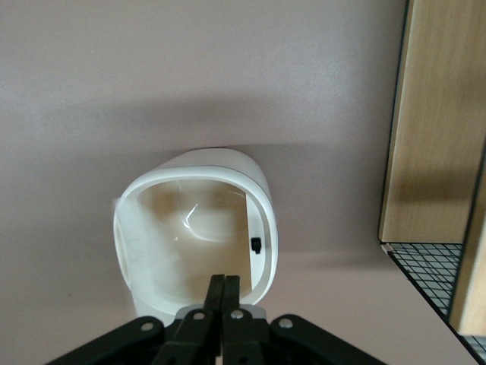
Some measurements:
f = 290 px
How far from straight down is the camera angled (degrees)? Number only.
17

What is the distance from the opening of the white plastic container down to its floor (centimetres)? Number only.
14

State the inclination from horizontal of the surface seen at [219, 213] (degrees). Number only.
1

